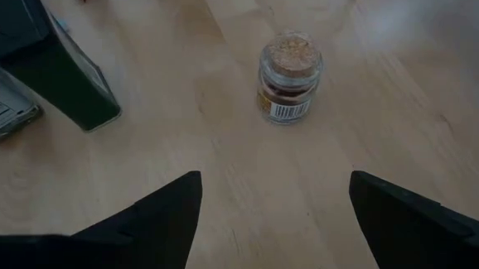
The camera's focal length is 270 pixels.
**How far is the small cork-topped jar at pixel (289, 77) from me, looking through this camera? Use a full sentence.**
Relative to the camera, the small cork-topped jar at pixel (289, 77) sits at a depth of 0.158 meters.

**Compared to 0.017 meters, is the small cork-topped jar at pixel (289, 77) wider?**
yep

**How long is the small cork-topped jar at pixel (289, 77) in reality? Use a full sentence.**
The maximum extent of the small cork-topped jar at pixel (289, 77) is roughly 0.063 meters.

